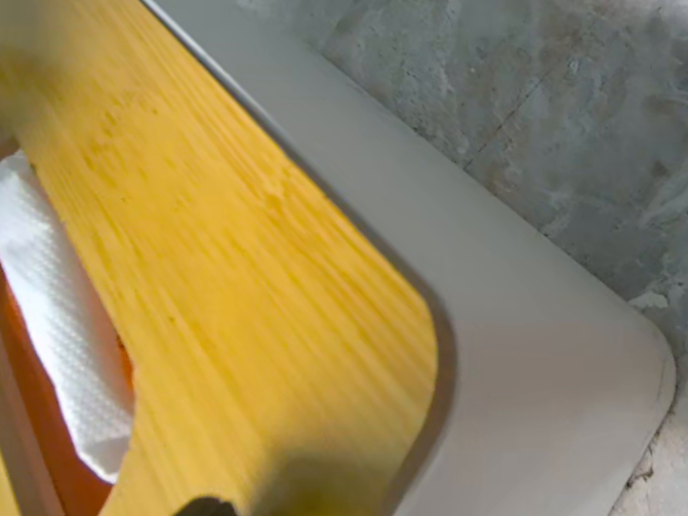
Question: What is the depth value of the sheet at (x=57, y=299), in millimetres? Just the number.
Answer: 167

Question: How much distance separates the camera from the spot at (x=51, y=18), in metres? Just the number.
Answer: 0.206

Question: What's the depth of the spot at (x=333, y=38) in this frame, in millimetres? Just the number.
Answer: 262

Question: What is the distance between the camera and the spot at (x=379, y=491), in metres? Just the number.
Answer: 0.097

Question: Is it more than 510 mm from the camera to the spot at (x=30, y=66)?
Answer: nope

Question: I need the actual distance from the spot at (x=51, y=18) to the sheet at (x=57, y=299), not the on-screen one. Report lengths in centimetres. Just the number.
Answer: 7.8

